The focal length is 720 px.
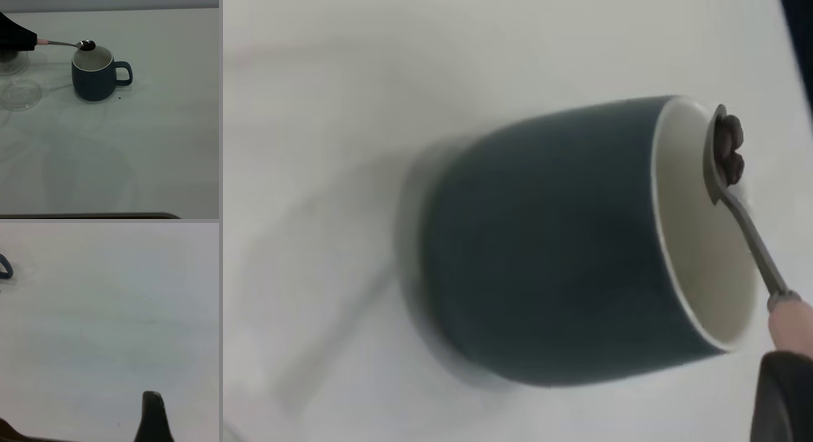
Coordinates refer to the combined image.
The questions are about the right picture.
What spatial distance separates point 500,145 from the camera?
22.9 centimetres

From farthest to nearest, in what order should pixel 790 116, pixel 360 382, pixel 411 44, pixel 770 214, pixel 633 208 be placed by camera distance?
pixel 790 116
pixel 770 214
pixel 411 44
pixel 360 382
pixel 633 208

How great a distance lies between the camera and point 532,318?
21.2 centimetres

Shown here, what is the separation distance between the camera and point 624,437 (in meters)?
0.326

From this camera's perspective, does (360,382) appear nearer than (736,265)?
Yes

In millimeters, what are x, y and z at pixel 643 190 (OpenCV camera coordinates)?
(33, -8, 191)

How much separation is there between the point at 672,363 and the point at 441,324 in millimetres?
77

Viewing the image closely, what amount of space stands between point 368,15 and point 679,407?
0.249 metres

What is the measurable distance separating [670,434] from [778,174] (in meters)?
0.331

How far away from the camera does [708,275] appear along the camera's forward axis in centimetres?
23.3

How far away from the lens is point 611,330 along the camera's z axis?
20.3 cm

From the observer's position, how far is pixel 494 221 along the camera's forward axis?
0.699 feet

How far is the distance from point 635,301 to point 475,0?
0.166 meters

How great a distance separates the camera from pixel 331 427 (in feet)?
0.671

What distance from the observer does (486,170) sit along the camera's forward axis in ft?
0.732

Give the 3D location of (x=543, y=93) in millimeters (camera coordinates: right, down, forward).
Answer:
(12, -59, 333)

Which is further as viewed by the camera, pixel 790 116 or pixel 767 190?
pixel 790 116
